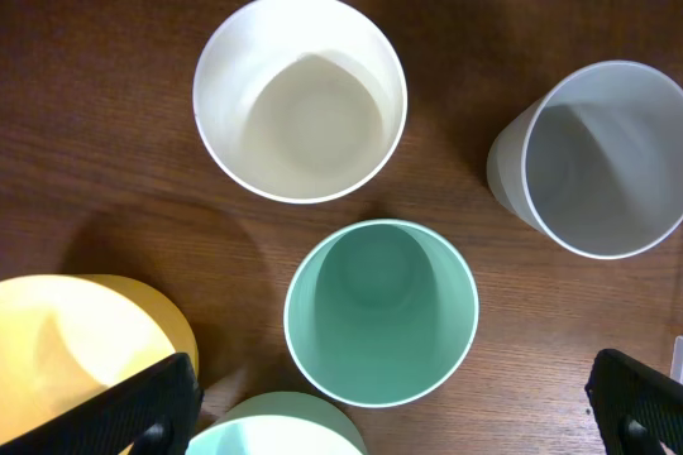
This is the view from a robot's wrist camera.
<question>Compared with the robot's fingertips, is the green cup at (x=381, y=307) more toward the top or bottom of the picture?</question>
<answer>top</answer>
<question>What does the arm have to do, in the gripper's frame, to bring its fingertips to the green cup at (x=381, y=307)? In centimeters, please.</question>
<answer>1.0 centimetres left; 7.9 centimetres down; 12.9 centimetres forward</answer>
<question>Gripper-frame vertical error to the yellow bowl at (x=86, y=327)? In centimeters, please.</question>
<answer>8.4 centimetres down</answer>
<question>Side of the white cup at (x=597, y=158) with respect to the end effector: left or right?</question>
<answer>right</answer>
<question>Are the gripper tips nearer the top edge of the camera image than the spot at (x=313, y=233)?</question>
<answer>no</answer>
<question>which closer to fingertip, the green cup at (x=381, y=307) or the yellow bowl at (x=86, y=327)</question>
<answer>the green cup</answer>
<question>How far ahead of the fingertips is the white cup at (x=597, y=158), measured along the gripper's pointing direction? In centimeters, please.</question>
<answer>approx. 14.8 centimetres</answer>
